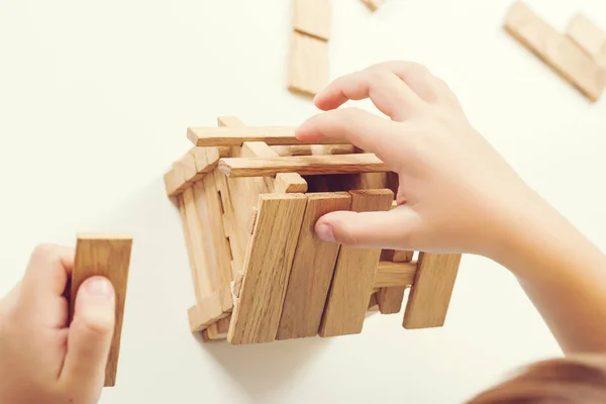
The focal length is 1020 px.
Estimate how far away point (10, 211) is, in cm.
61.0
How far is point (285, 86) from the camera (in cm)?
74.3
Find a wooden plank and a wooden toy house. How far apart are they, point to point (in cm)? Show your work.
Wooden plank: at (302, 166), depth ≈ 52.0 cm
Wooden toy house: at (282, 244), depth ≈ 51.4 cm
Difference across the image ≈ 4.1 cm
Depth difference = 52.0 - 51.4 = 0.6 cm
Total distance = √(difference across the image² + depth difference²) = √(4.1² + 0.6²) = 4.1 cm
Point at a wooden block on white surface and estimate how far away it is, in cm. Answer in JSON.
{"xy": [307, 65], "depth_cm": 75.2}
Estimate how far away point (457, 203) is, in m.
0.485
